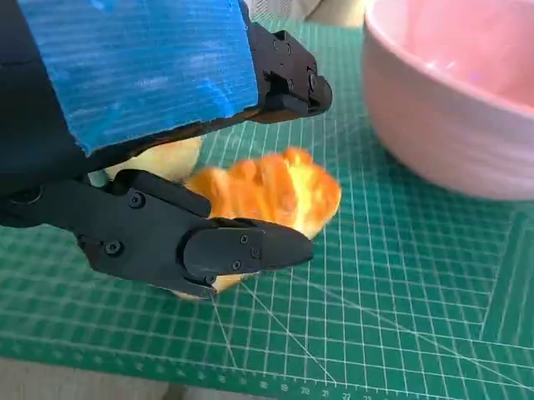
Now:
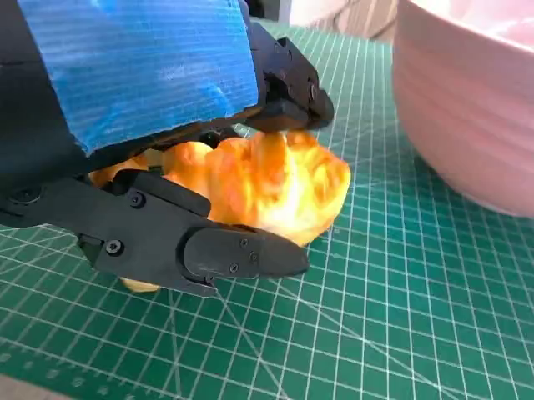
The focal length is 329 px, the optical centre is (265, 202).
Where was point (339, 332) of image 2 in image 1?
[342, 305]
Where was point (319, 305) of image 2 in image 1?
[324, 286]
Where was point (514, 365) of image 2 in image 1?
[466, 309]
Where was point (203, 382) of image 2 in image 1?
[251, 356]
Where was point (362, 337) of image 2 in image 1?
[359, 305]
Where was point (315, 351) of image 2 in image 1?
[327, 321]
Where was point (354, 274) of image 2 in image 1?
[347, 257]
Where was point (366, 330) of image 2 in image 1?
[361, 300]
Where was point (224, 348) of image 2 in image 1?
[261, 329]
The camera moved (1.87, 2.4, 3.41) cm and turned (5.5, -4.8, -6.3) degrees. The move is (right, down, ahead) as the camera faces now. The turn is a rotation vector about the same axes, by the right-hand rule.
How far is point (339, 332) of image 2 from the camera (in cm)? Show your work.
In image 1: (342, 305)
Lens distortion: small
With the camera's turn undone = (342, 305) rotated by (-5.5, 4.8, 6.3) degrees = (361, 354)
Disparity in x = 361 − 339 = 22 px
Pixels from centre = 361 − 265 = 96 px
Depth = (focal length × move right − pixels from centre × move ahead) ÷ disparity = (329 × 1.87 − 96 × 3.41) ÷ 22 = (615.23 − 327.36) ÷ 22 = 287.87 ÷ 22 = 13.1 cm
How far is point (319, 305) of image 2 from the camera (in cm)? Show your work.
In image 1: (324, 286)
Lens distortion: small
With the camera's turn undone = (324, 286) rotated by (-5.5, 4.8, 6.3) degrees = (343, 330)
Disparity in y = 330 − 305 = 25 px
Pixels from centre = 330 − 202 = 128 px
Depth = (focal length × move down − pixels from centre × move ahead) ÷ disparity = (329 × 2.4 − 128 × 3.41) ÷ 25 = (789.6 − 436.48) ÷ 25 = 353.12 ÷ 25 = 14.1 cm
